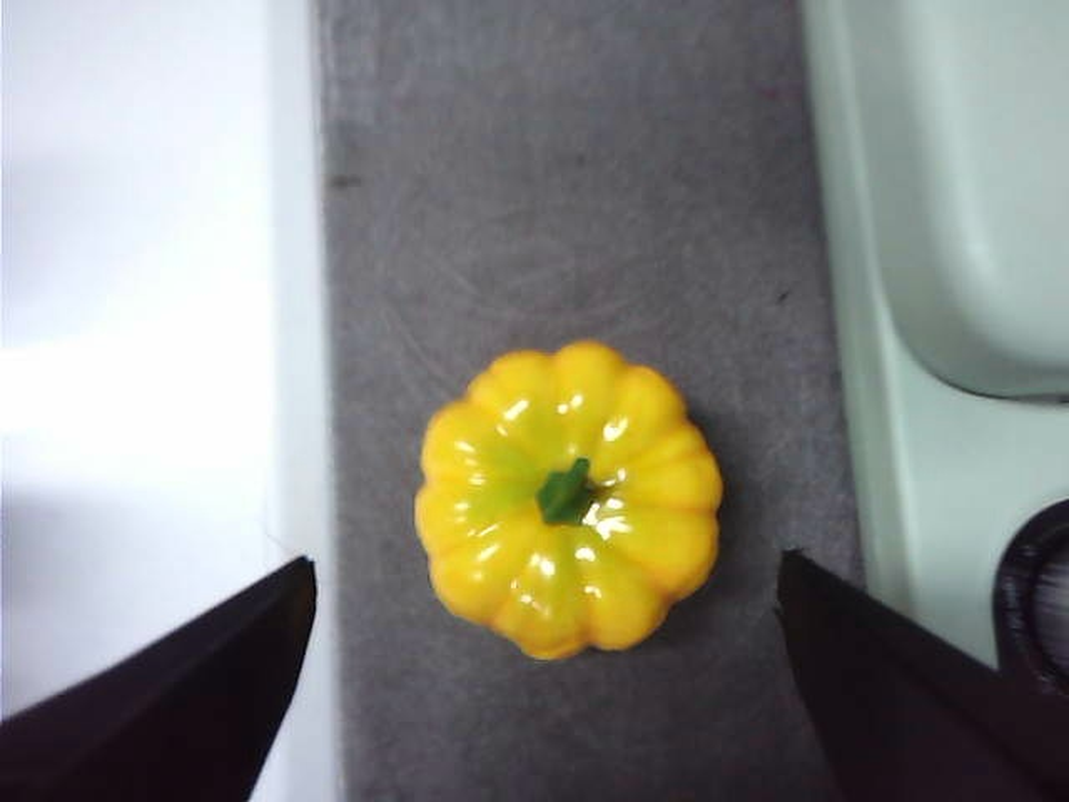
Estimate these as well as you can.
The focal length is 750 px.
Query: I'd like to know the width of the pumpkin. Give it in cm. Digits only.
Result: 7.4
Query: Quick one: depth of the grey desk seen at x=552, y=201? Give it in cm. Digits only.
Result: 24.0
